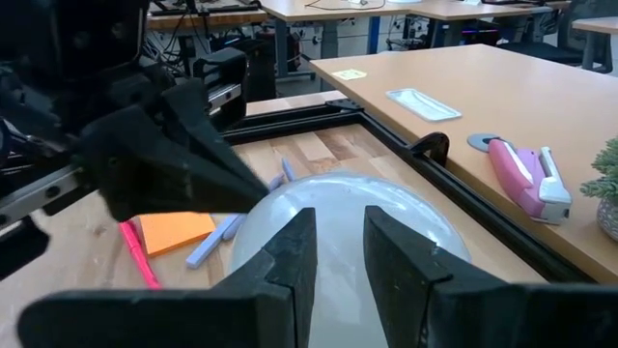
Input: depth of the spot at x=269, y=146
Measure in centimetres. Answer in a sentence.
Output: The camera sees the spot at x=269, y=146 at a depth of 53.7 centimetres.
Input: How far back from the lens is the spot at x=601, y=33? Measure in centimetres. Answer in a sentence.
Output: In this image, the depth of the spot at x=601, y=33 is roughly 185.2 centimetres.
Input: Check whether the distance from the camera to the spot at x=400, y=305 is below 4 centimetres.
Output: no
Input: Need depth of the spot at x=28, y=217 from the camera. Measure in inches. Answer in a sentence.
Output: Relative to the camera, the spot at x=28, y=217 sits at a depth of 5.7 inches.
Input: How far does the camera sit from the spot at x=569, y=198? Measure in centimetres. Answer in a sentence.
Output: Relative to the camera, the spot at x=569, y=198 sits at a depth of 36.2 centimetres.
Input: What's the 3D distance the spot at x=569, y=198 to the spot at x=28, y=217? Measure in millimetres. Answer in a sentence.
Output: The actual distance between the spot at x=569, y=198 and the spot at x=28, y=217 is close to 484 millimetres.
